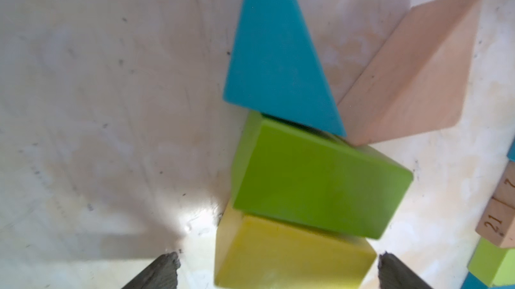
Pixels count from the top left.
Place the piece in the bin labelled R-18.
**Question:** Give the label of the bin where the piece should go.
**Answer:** R-18

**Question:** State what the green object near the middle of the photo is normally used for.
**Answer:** It is normally used for stacking and building things in play.

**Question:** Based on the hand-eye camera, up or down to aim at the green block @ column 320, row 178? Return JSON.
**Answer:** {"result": "up"}

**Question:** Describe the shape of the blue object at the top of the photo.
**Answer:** A triangular wedge

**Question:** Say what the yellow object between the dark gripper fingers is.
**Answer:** It is a yellow toy block.

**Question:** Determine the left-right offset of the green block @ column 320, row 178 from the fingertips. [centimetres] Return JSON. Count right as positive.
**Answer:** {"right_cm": 1.5}

